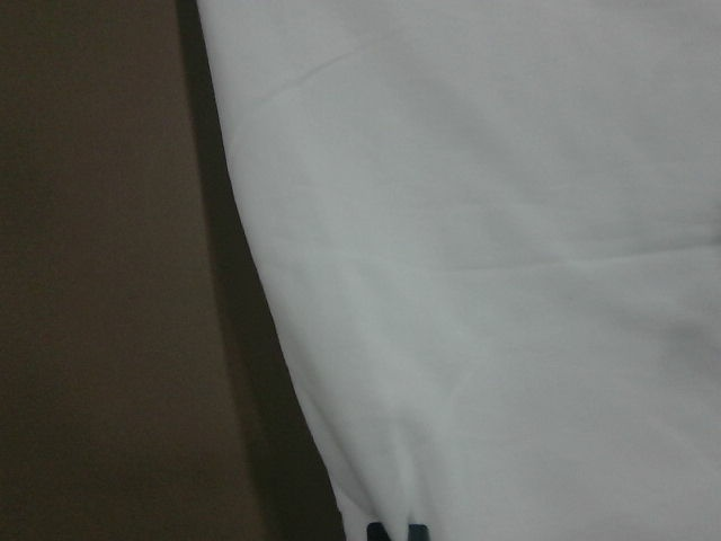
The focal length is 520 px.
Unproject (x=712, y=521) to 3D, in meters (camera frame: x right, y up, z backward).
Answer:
(0.140, -0.098, -0.206)

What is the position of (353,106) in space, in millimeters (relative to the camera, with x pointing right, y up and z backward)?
(-3, 68, -212)

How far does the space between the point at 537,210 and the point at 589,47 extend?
0.094 meters

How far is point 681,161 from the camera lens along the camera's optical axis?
248mm

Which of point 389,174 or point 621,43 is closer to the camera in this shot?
point 389,174

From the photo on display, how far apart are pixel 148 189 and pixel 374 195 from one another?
0.083 metres

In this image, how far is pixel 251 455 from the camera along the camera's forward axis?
173 mm

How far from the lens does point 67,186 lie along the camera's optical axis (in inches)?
7.09

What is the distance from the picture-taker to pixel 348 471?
0.540ft

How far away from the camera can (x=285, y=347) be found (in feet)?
0.593

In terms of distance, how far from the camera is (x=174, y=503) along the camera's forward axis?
0.539 ft

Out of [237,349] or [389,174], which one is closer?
[237,349]

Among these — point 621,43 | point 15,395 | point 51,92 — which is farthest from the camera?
point 621,43

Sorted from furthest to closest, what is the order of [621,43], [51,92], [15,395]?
[621,43] → [51,92] → [15,395]

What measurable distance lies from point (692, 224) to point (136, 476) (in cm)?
25.0

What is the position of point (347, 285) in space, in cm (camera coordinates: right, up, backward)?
(-0.5, -0.4, -19.0)

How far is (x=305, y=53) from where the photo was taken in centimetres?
21.3

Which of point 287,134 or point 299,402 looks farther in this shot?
point 287,134

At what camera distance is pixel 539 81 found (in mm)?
238

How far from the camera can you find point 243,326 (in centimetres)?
18.3

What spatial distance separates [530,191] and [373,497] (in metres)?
0.139

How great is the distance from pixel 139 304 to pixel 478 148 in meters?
0.147

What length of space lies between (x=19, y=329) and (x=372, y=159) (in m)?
0.136
